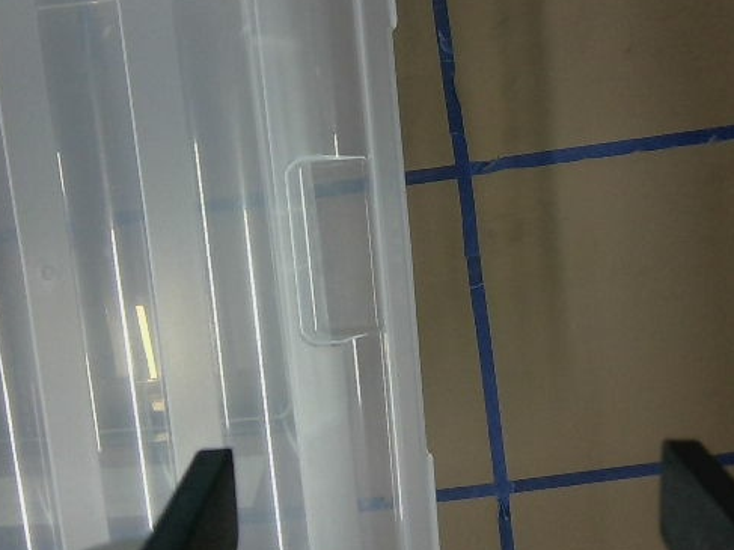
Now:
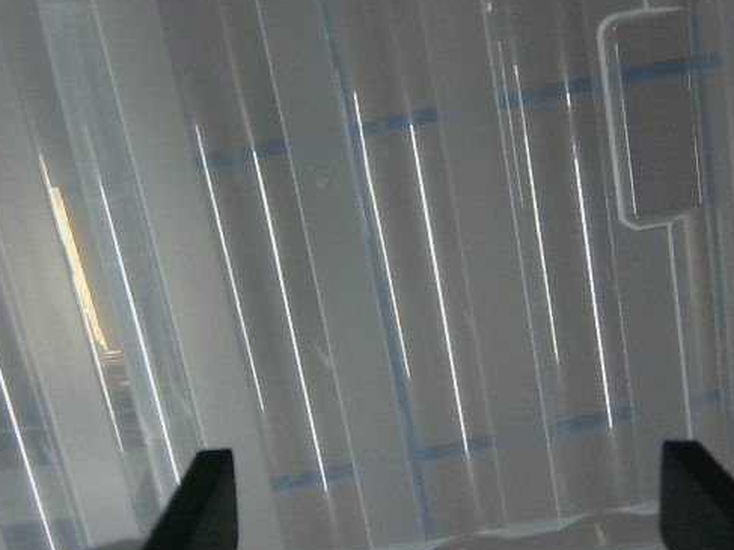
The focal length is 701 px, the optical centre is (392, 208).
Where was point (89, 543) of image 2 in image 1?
hidden
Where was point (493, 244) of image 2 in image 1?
[596, 285]
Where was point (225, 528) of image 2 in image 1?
on the gripper
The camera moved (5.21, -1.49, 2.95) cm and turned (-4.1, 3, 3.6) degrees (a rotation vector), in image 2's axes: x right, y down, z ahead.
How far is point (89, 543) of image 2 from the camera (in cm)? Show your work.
Match in image 1: hidden, so can't triangulate
Depth ≈ 50.8 cm
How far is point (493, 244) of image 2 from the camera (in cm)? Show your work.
Match in image 1: (596, 285)
Lens distortion: small
Without the rotation = (596, 285) rotated by (4.1, -3, -3.6) degrees = (559, 222)
Shift in x = 559 - 493 = 66 px
Pixels from centre = 559 - 392 = 167 px
Depth = (focal length * move right - pixels from centre * move ahead) / shift = (701 * 5.21 - 167 * 2.95) / 66 = (3652.21 - 492.65) / 66 = 3159.56 / 66 = 47.9 cm
